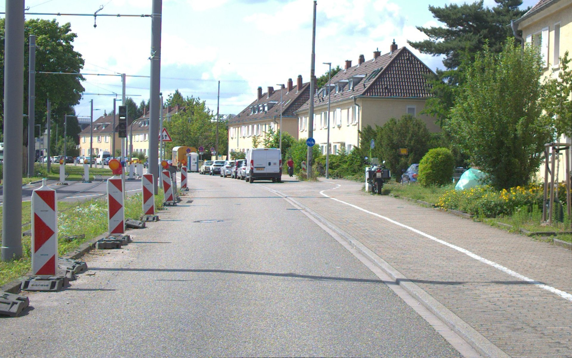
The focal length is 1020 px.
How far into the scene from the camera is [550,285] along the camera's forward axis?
40.6ft

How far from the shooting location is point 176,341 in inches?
331

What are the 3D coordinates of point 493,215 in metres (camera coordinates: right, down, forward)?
(4.90, 0.93, 23.91)

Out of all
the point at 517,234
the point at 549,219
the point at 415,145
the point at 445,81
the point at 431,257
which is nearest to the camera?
the point at 431,257

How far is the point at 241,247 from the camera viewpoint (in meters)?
17.1

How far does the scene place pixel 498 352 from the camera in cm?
806

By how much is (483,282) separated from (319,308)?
3.08 meters

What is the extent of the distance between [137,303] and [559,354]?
455cm

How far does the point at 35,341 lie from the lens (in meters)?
8.66

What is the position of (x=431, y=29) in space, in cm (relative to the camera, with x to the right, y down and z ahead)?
(1101, -1080, 7608)

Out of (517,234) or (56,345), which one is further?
(517,234)

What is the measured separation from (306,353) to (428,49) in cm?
6993

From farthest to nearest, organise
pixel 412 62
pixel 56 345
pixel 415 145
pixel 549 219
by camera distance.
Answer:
pixel 412 62, pixel 415 145, pixel 549 219, pixel 56 345

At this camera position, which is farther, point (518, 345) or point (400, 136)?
point (400, 136)

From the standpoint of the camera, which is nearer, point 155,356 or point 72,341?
point 155,356

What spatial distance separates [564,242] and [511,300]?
7.60 meters

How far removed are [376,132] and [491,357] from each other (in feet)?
212

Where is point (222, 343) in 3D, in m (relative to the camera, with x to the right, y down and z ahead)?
(-0.51, 1.36, 8.32)

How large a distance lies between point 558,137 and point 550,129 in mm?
4933

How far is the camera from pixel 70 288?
39.5 feet

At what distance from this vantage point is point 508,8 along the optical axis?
2959 inches

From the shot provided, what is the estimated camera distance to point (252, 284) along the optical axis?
1227cm

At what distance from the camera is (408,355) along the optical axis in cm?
802
